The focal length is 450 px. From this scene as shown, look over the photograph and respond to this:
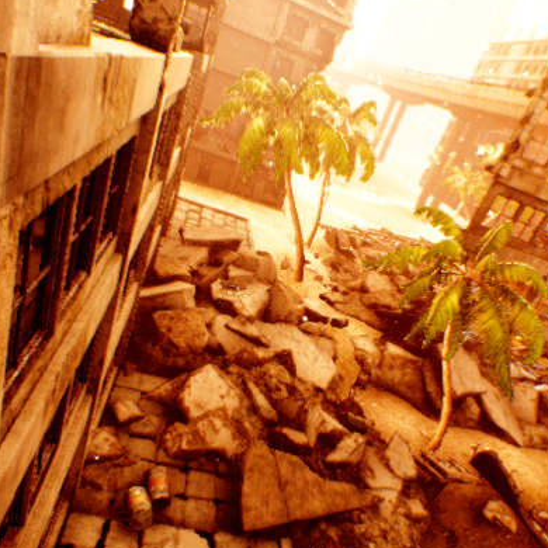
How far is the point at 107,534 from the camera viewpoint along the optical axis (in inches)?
377

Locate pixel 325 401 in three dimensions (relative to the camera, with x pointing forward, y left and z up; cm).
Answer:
(1740, -205, -509)

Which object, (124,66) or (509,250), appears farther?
(509,250)

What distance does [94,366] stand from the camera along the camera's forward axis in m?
8.27

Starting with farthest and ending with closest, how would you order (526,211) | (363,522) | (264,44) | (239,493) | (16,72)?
(526,211) > (264,44) > (363,522) > (239,493) > (16,72)

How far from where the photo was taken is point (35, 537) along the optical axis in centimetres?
590

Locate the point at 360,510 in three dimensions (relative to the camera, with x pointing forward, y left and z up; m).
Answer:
(12.89, -2.60, -7.14)

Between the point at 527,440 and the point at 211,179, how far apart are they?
31.3 m

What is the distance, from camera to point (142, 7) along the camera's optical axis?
20.0 feet

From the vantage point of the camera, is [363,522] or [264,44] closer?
[363,522]

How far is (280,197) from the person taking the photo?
1640 inches

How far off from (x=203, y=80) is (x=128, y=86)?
56.8ft

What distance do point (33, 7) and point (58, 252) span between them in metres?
2.48

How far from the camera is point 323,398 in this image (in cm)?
1746

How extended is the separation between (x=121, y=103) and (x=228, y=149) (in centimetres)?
3657

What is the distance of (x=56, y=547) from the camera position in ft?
29.7

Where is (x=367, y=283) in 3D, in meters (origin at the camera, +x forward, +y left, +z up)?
(27.04, -5.67, -0.66)

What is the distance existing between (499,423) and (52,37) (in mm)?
20974

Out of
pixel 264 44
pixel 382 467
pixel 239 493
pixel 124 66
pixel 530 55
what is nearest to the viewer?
pixel 124 66

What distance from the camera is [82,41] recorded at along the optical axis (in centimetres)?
317

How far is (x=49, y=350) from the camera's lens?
4.48 m

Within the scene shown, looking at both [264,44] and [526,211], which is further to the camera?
[526,211]

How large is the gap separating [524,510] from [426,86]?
3061 inches
